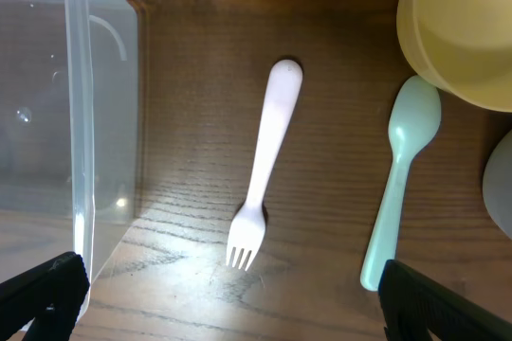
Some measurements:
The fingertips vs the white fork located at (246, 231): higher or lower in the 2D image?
lower
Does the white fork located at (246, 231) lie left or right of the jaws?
right
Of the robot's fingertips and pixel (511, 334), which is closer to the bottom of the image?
pixel (511, 334)
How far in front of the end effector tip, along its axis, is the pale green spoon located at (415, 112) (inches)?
5.0 in
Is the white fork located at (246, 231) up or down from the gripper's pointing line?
down
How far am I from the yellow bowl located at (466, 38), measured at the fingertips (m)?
0.218 m
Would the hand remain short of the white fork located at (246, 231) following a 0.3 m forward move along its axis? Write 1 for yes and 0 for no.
0
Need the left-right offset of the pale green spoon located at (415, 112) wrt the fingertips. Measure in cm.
12.2 cm right
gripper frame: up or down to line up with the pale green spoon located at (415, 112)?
up
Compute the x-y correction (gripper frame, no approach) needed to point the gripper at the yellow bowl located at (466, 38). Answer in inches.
6.0 in right, 2.6 in up
